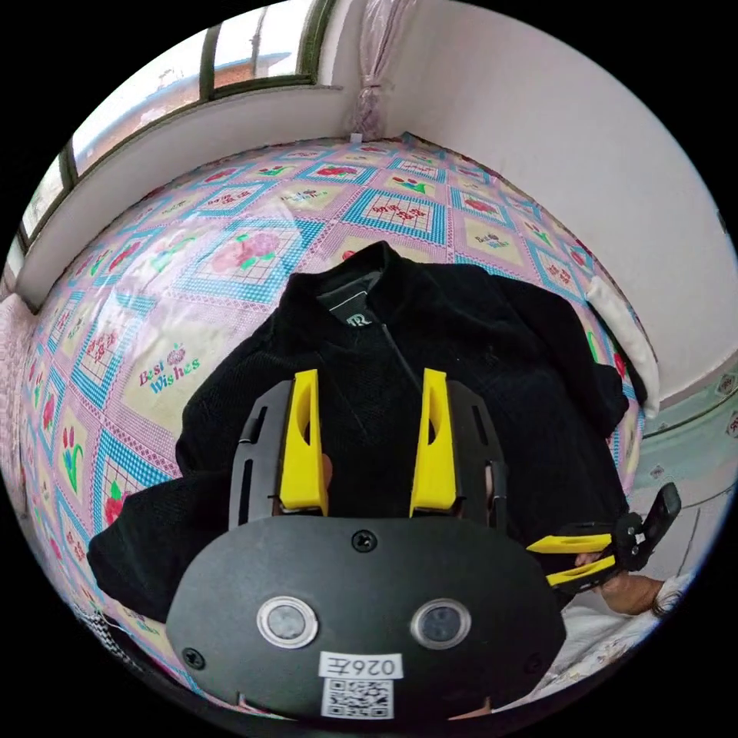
Q: Can you see the black jacket? Reply YES or NO.
A: YES
Q: What distance separates the surface at <334, 415> from the camera in millimetres? Tell me briefly.
A: 198 millimetres.
